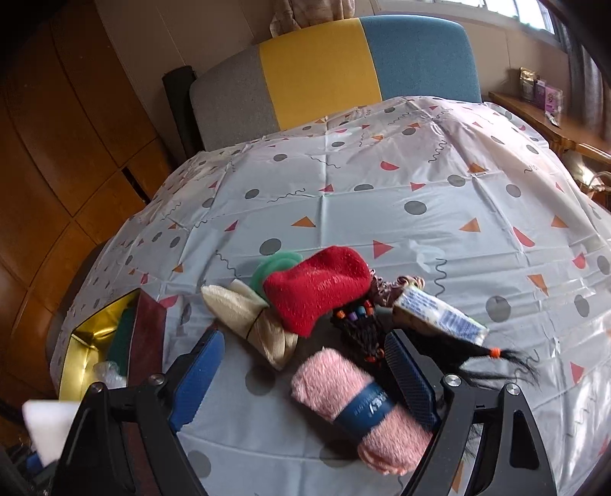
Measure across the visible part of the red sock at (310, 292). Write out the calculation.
True span ≈ 8.3 cm
Edge pixels: (277, 312), (364, 261)
Span in the image = √((364 - 277)² + (312 - 261)²) = 101 px
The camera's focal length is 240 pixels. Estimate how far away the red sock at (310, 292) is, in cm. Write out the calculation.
Distance from the camera = focal length · true span / span in the image = 240 · 8.3 / 101 = 19.7 cm
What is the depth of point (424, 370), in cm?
7.5
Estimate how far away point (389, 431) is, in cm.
11.8
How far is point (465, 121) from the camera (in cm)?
30.7
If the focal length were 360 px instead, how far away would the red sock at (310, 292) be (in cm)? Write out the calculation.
Distance from the camera = focal length · true span / span in the image = 360 · 8.3 / 101 = 29.6 cm
